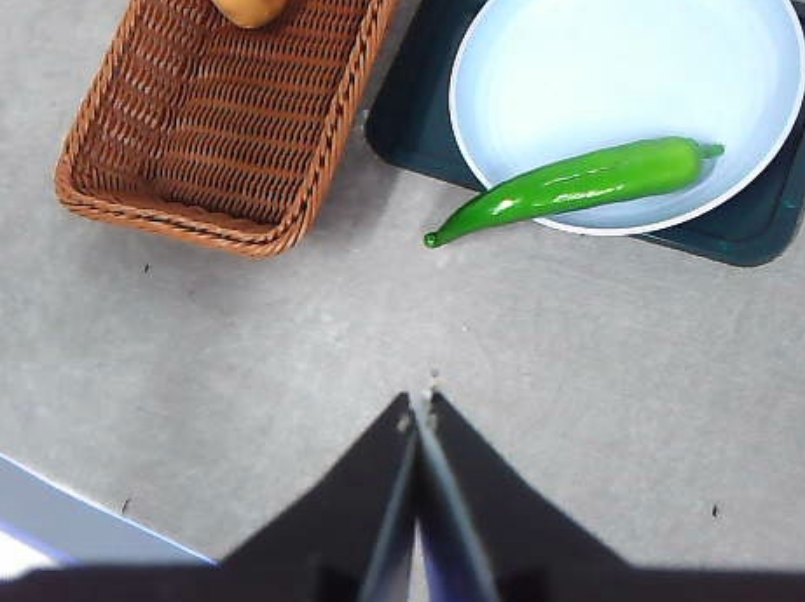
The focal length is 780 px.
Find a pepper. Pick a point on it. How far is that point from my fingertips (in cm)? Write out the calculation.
Where the fingertips would meet: pixel (418, 412), depth ≈ 13.4 cm
Pepper: pixel (652, 166), depth ≈ 42.2 cm
Ahead = object depth - fingertip depth = 42.2 - 13.4 = 28.8 cm
Right of the fingertips ≈ 12.5 cm
Down from the fingertips ≈ -7.7 cm
Total distance = sqrt(ahead^2 + right^2 + down^2) = sqrt(28.8^2 + 12.5^2 + (-7.7)^2) = 32.3 cm
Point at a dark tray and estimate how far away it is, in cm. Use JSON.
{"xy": [744, 232], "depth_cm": 43.2}
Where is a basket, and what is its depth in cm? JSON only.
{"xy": [205, 140], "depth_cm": 54.8}
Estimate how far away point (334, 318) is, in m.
0.49
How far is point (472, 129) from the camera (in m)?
0.48
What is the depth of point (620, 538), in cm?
40.9
